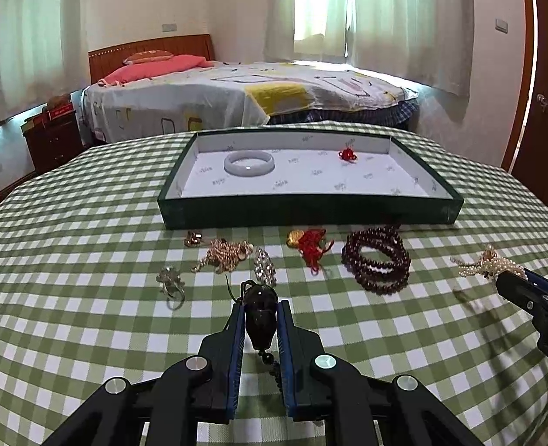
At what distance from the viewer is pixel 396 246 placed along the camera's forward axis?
0.227 m

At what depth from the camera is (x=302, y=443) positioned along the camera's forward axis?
0.342 ft

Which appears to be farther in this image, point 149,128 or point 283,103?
point 149,128

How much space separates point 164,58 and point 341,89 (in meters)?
1.682

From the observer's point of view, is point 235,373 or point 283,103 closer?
point 235,373

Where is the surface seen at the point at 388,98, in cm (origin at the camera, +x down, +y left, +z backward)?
(-66.4, -60.6, -120.9)

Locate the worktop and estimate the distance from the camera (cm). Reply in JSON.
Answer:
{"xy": [41, 302], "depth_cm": 16.2}

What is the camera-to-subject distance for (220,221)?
0.247m

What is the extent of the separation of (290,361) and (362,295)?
132mm

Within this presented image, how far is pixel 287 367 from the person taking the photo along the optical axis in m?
0.072

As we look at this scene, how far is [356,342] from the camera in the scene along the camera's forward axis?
157 mm

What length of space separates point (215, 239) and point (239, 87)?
1.713 feet

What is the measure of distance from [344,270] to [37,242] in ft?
1.134

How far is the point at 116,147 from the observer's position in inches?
18.87

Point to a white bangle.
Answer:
(249, 164)

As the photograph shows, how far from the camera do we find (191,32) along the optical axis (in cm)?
224.5

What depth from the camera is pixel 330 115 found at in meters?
0.855

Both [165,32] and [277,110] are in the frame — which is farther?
[165,32]

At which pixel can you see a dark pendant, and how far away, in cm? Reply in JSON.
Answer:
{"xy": [260, 320], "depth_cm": 10.9}

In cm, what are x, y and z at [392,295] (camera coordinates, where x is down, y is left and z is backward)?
(5.5, -9.3, -18.9)
